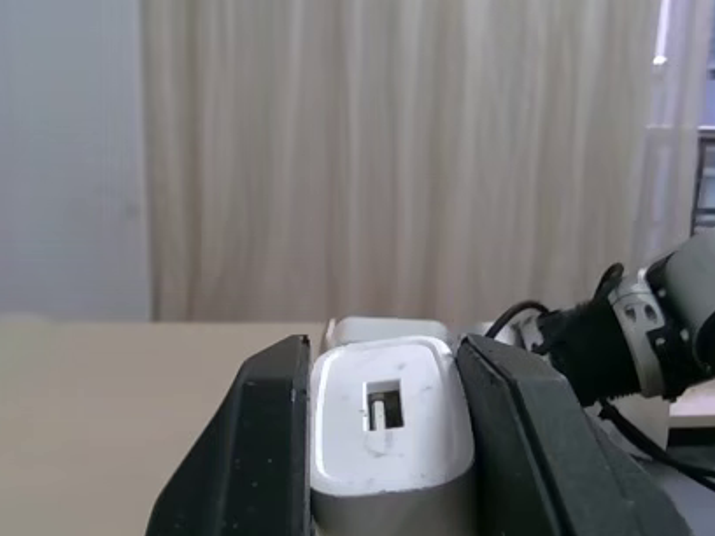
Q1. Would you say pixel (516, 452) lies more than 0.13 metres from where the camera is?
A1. no

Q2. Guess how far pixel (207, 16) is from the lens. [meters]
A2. 1.507 metres

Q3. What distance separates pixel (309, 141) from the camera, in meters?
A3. 1.601 metres

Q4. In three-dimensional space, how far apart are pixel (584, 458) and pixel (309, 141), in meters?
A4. 1.569 metres

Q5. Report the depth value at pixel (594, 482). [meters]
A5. 0.066 metres

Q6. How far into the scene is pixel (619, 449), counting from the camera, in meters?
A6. 0.071 metres

